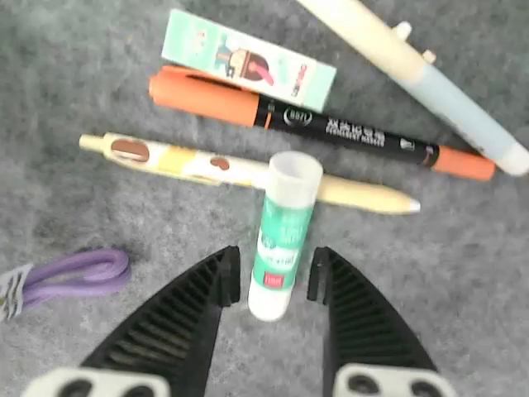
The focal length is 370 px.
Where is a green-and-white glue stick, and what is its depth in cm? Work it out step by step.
Position in the image: (283, 236)
Edge pixels: (259, 230), (303, 242)
Size in the image = √((303 − 259)² + (242 − 230)²) = 46 px
True size ≈ 1.9 cm
Distance = focal length × true size / size in the image = 370 × 1.9 / 46 = 15.3 cm
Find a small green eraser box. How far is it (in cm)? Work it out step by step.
Position in the image: (249, 50)
Edge pixels: (165, 32), (328, 91)
Size in the image = √((328 − 165)² + (91 − 32)²) = 173 px
True size ≈ 6.1 cm
Distance = focal length × true size / size in the image = 370 × 6.1 / 173 = 13.0 cm
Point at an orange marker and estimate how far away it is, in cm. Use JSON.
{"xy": [331, 124], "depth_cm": 15.0}
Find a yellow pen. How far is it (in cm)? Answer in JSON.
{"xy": [207, 164], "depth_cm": 15.5}
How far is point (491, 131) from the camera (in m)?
0.15
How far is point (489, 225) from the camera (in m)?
0.17
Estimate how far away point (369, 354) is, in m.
0.08
